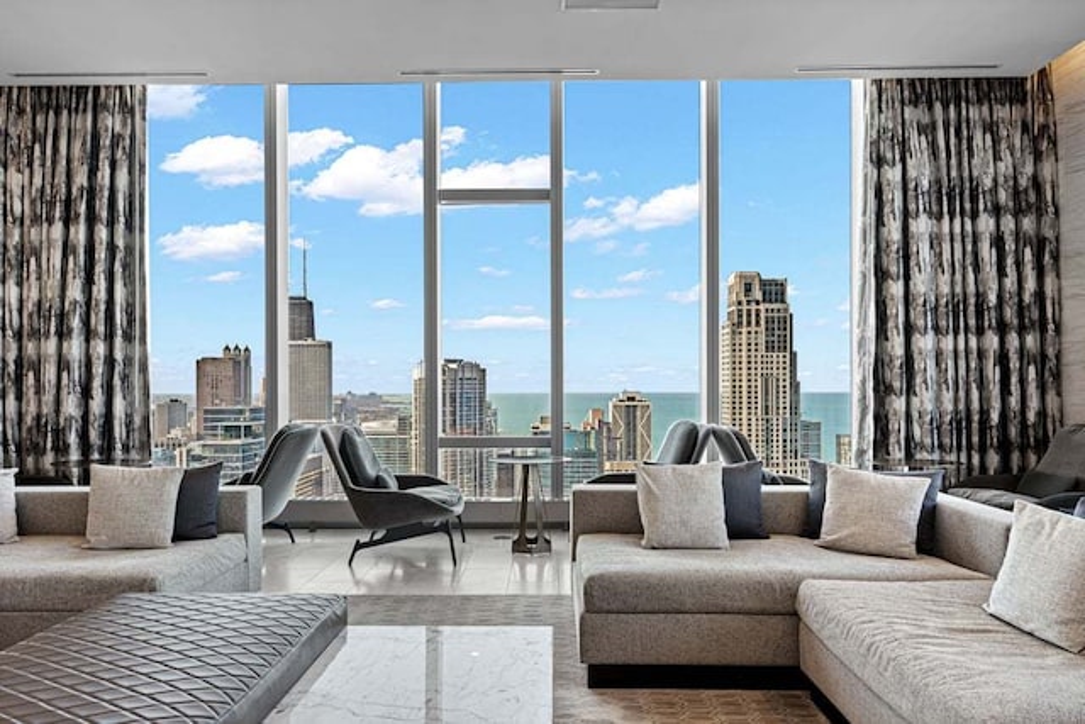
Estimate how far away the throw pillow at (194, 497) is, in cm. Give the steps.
Opposite edges: (201, 465), (195, 540)
Real span ≈ 34.6 cm
Apparent span = √((201 − 195)² + (540 − 465)²) = 75 px
Focal length ≈ 900 px
Distance from the camera = focal length × real span / apparent span = 900 × 34.6 / 75 = 415.2 cm
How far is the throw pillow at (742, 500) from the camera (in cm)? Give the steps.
Opposite edges: (741, 462), (747, 539)
Real span ≈ 35.5 cm
Apparent span = √((747 − 741)² + (539 − 462)²) = 77 px
Distance from the camera = focal length × real span / apparent span = 900 × 35.5 / 77 = 414.9 cm
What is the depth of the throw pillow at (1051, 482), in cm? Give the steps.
Opposite edges: (1018, 480), (1077, 490)
Real span ≈ 34.2 cm
Apparent span = √((1077 − 1018)² + (490 − 480)²) = 60 px
Distance from the camera = focal length × real span / apparent span = 900 × 34.2 / 60 = 513.0 cm
